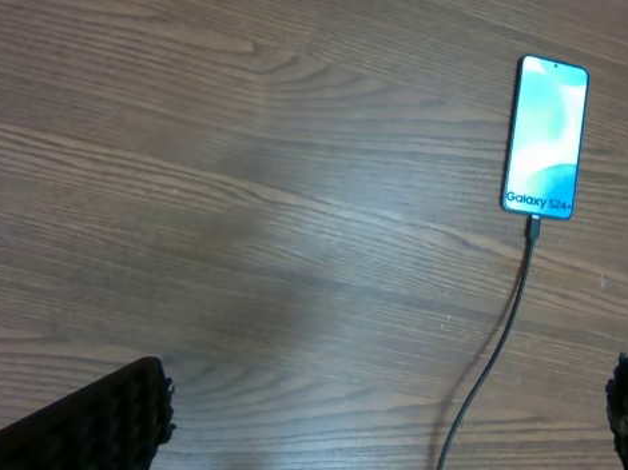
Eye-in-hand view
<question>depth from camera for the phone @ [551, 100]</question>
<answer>43 cm</answer>
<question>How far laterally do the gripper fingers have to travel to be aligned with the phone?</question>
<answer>right 17 cm</answer>
